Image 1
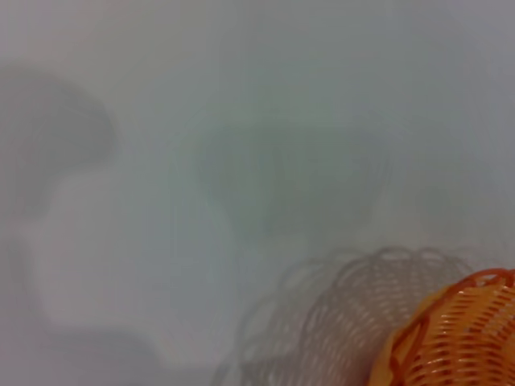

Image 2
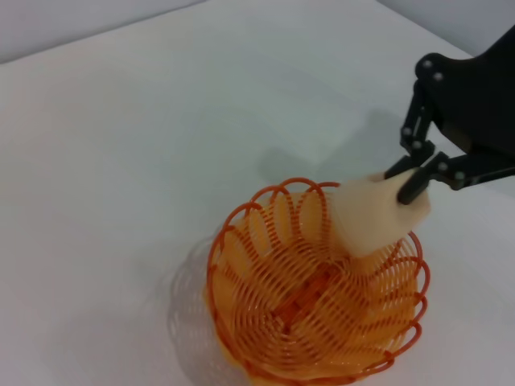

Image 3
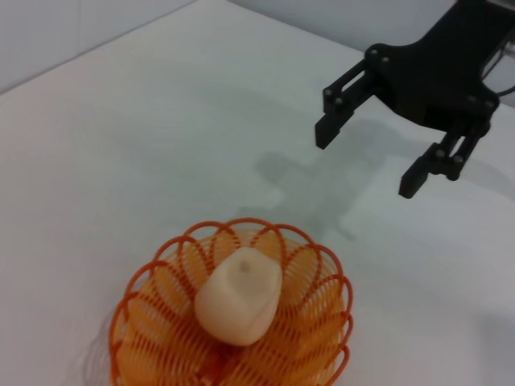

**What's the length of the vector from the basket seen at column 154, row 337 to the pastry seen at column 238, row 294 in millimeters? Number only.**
58

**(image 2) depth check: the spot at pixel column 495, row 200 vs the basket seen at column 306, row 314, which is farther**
spot at pixel column 495, row 200

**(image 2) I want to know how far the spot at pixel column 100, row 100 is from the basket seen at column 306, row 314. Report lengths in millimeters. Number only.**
254

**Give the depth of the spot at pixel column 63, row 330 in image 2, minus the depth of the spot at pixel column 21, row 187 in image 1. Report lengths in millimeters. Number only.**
119

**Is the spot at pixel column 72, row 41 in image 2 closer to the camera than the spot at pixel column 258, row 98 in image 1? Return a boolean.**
false

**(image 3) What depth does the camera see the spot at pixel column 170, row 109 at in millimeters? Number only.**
554

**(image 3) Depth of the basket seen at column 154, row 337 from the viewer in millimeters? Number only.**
303

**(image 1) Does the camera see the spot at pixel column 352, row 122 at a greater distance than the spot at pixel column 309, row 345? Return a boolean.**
true

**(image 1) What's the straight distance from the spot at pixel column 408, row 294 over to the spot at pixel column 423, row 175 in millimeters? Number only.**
72

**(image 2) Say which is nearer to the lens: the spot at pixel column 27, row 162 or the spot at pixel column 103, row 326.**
spot at pixel column 103, row 326

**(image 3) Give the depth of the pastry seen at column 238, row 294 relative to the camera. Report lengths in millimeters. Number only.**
308

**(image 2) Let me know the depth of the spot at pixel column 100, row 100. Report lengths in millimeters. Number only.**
429

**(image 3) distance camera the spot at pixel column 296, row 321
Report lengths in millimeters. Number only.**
351

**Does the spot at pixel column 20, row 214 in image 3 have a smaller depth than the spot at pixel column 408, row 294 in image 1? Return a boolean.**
false

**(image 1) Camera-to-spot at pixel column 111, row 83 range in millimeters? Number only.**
188

